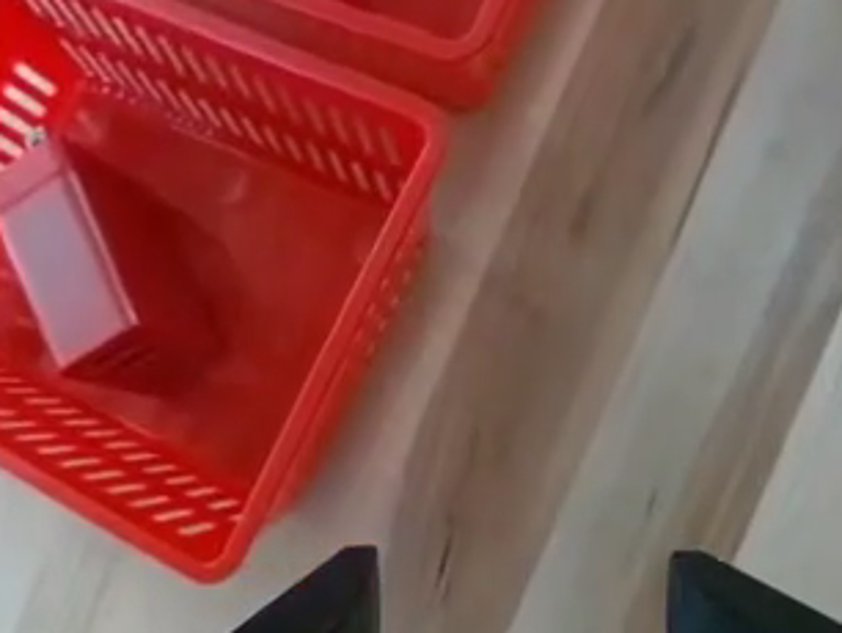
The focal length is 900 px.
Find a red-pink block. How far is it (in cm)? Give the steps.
Location: (67, 251)
Endpoints: (49, 139), (158, 392)
Size in the image = √((158 - 49)² + (392 - 139)²) = 275 px
Real size ≈ 7.0 cm
Depth = focal length × real size / size in the image = 900 × 7.0 / 275 = 22.9 cm
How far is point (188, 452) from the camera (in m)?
0.25
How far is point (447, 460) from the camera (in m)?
0.24
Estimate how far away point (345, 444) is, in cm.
24.8
